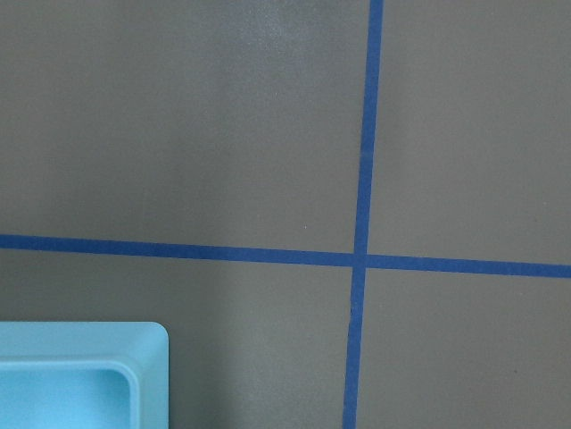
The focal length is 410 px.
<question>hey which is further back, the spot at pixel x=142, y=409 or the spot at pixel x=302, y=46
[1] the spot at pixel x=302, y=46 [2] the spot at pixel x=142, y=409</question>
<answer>[1] the spot at pixel x=302, y=46</answer>
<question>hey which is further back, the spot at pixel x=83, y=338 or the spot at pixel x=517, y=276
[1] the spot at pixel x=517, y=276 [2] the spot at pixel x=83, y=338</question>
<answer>[1] the spot at pixel x=517, y=276</answer>
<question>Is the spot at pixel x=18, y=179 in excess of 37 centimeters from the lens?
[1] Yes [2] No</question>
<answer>[2] No</answer>
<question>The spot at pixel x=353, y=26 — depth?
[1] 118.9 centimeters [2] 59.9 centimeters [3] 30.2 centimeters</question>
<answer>[3] 30.2 centimeters</answer>
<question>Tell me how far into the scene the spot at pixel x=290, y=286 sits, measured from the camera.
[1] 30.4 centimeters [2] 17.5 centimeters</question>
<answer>[1] 30.4 centimeters</answer>
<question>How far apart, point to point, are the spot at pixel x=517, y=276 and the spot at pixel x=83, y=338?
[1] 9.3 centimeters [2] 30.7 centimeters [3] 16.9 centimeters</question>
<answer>[2] 30.7 centimeters</answer>
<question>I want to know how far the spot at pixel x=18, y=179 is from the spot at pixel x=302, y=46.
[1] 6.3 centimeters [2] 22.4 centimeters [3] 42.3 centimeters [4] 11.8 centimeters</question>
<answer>[2] 22.4 centimeters</answer>
